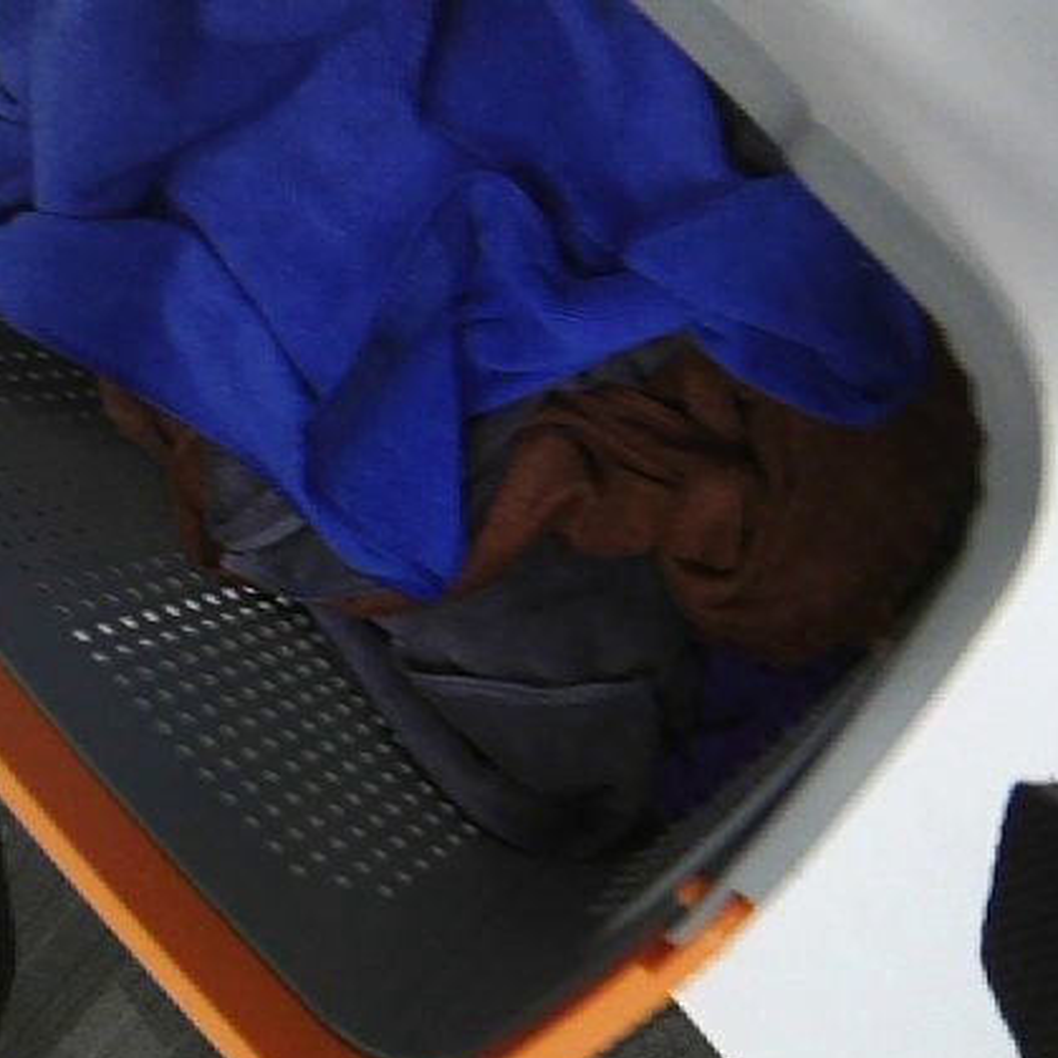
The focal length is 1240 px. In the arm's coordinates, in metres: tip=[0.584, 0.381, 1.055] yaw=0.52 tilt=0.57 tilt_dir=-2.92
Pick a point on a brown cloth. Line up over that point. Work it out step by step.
Brown cloth: at (781, 518)
Spot straight below the gripper: (1016, 482)
Offset right in the picture ≈ -0.057 m
Offset up in the picture ≈ -0.010 m
Picture right, in the arm's axes = (cos(yaw), sin(yaw)) = (cos(0.52), sin(0.52)) = (0.868, 0.497)
Picture up, in the arm's axes = (-sin(yaw), cos(yaw)) = (-0.497, 0.868)
Move = offset right × picture right + offset up × picture up = -0.057 × (0.868, 0.497) + (-0.010) × (-0.497, 0.868) = (-0.045, -0.037) m
New position = tip + move = (0.584, 0.381) + (-0.045, -0.037) = (0.539, 0.344) m
Distance to move = √((-0.045)² + (-0.037)²) = 0.058 m
Lined up to begin with (within 0.02 m)? 0.058 ≥ 0.02, so no
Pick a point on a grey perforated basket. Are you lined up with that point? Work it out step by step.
Grey perforated basket: at (77, 635)
Spot straight below the gripper: (1016, 482)
Offset right in the picture ≈ -0.253 m
Offset up in the picture ≈ -0.056 m
Picture right, in the arm's axes = (cos(yaw), sin(yaw)) = (cos(0.52), sin(0.52)) = (0.868, 0.497)
Picture up, in the arm's axes = (-sin(yaw), cos(yaw)) = (-0.497, 0.868)
Move = offset right × picture right + offset up × picture up = -0.253 × (0.868, 0.497) + (-0.056) × (-0.497, 0.868) = (-0.192, -0.174) m
New position = tip + move = (0.584, 0.381) + (-0.192, -0.174) = (0.392, 0.207) m
Distance to move = √((-0.192)² + (-0.174)²) = 0.259 m
Lined up (within 0.02 m)? 0.259 ≥ 0.02, so no
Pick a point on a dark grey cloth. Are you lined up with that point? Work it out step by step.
Dark grey cloth: at (529, 685)
Spot straight below the gripper: (1016, 482)
Offset right in the picture ≈ -0.128 m
Offset up in the picture ≈ -0.069 m
Picture right, in the arm's axes = (cos(yaw), sin(yaw)) = (cos(0.52), sin(0.52)) = (0.868, 0.497)
Picture up, in the arm's axes = (-sin(yaw), cos(yaw)) = (-0.497, 0.868)
Move = offset right × picture right + offset up × picture up = -0.128 × (0.868, 0.497) + (-0.069) × (-0.497, 0.868) = (-0.077, -0.124) m
New position = tip + move = (0.584, 0.381) + (-0.077, -0.124) = (0.507, 0.257) m
Distance to move = √((-0.077)² + (-0.124)²) = 0.146 m
Lined up (within 0.02 m)? 0.146 ≥ 0.02, so no
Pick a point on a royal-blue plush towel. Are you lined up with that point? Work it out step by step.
Royal-blue plush towel: at (380, 228)
Spot straight below the gripper: (1016, 482)
Offset right in the picture ≈ -0.198 m
Offset up in the picture ≈ 0.075 m
Picture right, in the arm's axes = (cos(yaw), sin(yaw)) = (cos(0.52), sin(0.52)) = (0.868, 0.497)
Picture up, in the arm's axes = (-sin(yaw), cos(yaw)) = (-0.497, 0.868)
Move = offset right × picture right + offset up × picture up = -0.198 × (0.868, 0.497) + 0.075 × (-0.497, 0.868) = (-0.209, -0.033) m
New position = tip + move = (0.584, 0.381) + (-0.209, -0.033) = (0.375, 0.348) m
Distance to move = √((-0.209)² + (-0.033)²) = 0.212 m
Lined up (within 0.02 m)? 0.212 ≥ 0.02, so no
